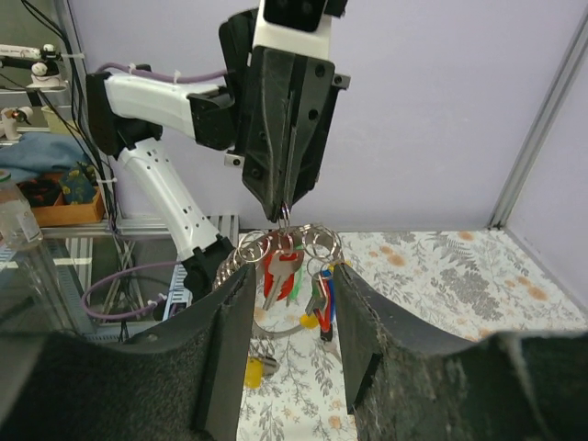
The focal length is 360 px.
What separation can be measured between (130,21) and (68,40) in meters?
0.116

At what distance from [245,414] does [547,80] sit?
92.5cm

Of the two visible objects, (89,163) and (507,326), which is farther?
(89,163)

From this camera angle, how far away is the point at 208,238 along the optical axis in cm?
57.9

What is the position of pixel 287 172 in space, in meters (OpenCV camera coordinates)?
(-0.007, -0.034, 0.235)

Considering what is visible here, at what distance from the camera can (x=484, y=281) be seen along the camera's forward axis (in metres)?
0.788

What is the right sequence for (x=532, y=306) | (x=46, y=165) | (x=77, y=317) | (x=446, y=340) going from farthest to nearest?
(x=46, y=165), (x=532, y=306), (x=77, y=317), (x=446, y=340)

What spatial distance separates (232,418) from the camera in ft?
0.320

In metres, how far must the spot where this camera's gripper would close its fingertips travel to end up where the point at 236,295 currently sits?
0.047

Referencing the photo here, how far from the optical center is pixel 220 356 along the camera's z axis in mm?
79

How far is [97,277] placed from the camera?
0.731 m

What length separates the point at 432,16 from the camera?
70.6cm

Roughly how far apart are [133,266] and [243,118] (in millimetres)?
600

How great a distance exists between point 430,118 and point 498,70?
6.65 inches

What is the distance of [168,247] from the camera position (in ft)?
2.735

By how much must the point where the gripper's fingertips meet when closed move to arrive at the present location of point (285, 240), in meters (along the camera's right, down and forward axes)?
(-0.007, -0.009, 0.074)

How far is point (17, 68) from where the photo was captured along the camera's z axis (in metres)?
1.518

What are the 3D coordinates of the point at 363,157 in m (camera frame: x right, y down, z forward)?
(0.160, -0.162, 0.871)

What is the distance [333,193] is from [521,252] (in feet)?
1.607

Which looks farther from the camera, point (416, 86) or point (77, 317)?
point (416, 86)

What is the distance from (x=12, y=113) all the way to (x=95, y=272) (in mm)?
770

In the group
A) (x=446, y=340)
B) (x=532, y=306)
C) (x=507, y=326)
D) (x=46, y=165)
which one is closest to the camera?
(x=446, y=340)

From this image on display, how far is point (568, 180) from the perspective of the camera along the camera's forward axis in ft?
2.633

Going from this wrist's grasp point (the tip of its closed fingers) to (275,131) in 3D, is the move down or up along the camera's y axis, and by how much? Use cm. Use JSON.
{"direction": "up", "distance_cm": 8.1}

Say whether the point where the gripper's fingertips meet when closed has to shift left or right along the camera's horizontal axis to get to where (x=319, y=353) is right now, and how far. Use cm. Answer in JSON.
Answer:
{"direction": "right", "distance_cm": 3.8}

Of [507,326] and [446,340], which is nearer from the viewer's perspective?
[446,340]

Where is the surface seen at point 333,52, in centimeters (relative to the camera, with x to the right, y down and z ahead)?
(7.5, -34.9, 72.8)
